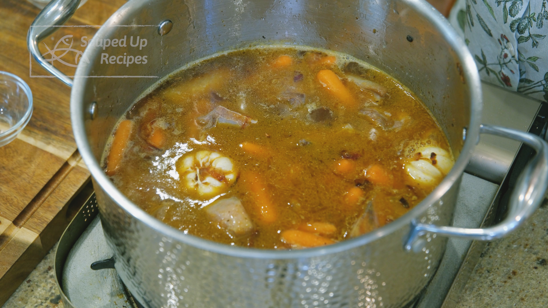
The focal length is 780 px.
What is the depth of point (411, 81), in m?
0.739
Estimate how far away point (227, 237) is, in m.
0.625
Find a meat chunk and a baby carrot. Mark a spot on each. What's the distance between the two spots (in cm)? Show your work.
Meat chunk: at (224, 118), depth ≈ 70.8 cm
Baby carrot: at (118, 146), depth ≈ 69.0 cm
Gap across the image ≈ 9.7 cm
Depth gap = 70.8 − 69.0 = 1.8 cm
Straight-line distance = √(gap across the image² + depth gap²) = √(9.7² + 1.8²) = 9.9 cm
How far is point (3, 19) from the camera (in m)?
0.868
